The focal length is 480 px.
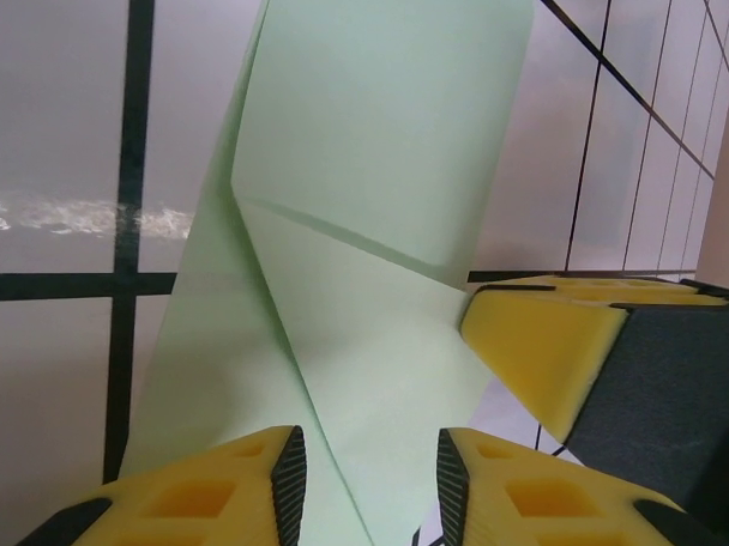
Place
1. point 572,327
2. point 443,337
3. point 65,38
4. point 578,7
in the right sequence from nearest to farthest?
point 65,38, point 572,327, point 443,337, point 578,7

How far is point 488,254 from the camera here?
0.549ft

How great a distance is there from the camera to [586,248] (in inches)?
9.52

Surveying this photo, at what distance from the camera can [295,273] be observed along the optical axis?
4.12 inches

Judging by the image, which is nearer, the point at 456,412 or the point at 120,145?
the point at 120,145

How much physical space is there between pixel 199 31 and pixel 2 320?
5.5cm

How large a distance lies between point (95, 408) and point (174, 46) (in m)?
0.062

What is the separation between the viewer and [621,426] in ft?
0.360

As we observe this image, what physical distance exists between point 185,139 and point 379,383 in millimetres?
82

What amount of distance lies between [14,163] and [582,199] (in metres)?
0.223

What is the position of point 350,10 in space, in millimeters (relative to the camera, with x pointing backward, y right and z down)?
(-104, -3, -58)

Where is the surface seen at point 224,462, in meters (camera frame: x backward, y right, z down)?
(-0.075, -0.022, 0.030)

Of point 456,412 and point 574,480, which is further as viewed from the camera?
point 456,412

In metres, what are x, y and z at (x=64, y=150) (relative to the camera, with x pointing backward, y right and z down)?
(-0.069, -0.044, -0.018)

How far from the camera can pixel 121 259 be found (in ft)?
0.254

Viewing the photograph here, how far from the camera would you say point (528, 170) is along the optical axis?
17.9 cm

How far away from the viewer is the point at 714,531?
0.112 m

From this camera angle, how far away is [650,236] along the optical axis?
1.113ft

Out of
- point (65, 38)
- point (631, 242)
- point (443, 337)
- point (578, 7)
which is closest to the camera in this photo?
point (65, 38)

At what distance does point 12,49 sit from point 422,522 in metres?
0.168

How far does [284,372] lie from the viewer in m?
0.107

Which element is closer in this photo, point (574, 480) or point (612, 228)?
point (574, 480)

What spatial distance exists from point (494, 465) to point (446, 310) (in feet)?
0.261
